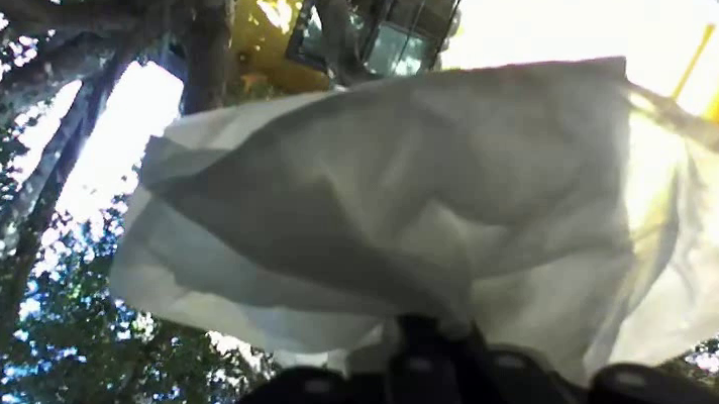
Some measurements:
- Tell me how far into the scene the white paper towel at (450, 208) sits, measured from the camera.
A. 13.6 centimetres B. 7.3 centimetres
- A.
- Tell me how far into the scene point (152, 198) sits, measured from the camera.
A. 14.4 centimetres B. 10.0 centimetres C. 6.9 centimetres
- A.
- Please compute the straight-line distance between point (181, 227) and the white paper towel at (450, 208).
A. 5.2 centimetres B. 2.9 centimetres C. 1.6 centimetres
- A.
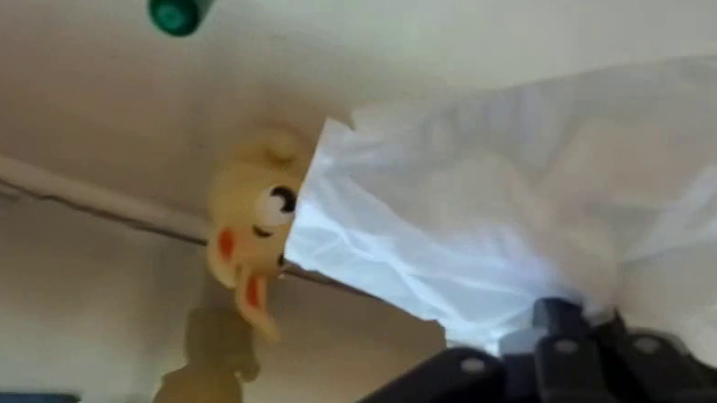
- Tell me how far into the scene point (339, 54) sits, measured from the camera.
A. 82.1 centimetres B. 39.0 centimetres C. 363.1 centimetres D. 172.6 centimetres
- B.
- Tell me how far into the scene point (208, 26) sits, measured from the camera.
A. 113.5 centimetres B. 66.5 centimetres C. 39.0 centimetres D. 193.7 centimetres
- C.
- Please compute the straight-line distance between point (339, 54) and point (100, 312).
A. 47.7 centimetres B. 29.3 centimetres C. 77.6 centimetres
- B.
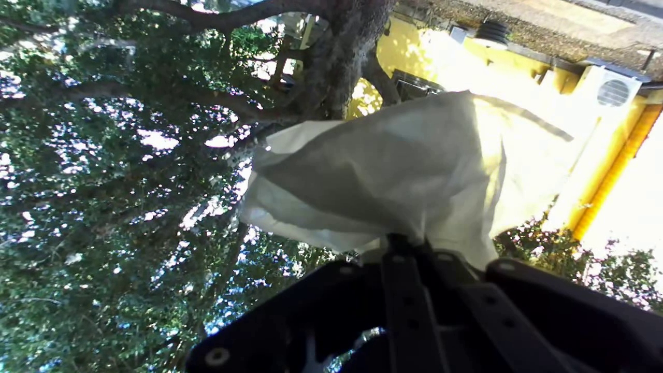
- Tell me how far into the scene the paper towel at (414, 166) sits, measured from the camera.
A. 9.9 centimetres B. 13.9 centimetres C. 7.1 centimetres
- B.
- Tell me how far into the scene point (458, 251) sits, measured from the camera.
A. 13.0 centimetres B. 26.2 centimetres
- A.
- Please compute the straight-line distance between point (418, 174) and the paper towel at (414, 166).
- 0.3 centimetres
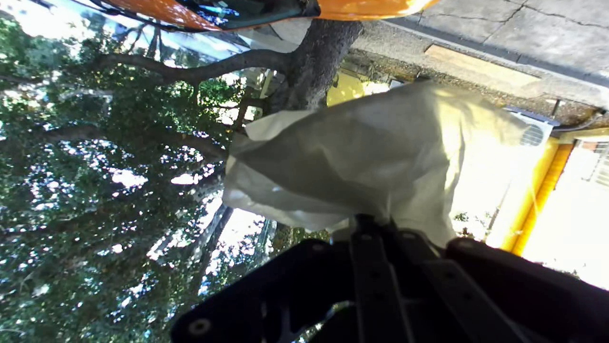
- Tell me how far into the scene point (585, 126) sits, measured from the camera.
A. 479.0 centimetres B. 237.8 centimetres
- A.
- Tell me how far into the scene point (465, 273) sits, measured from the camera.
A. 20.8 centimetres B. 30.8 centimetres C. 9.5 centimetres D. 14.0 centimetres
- C.
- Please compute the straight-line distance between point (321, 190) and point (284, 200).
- 1.7 centimetres
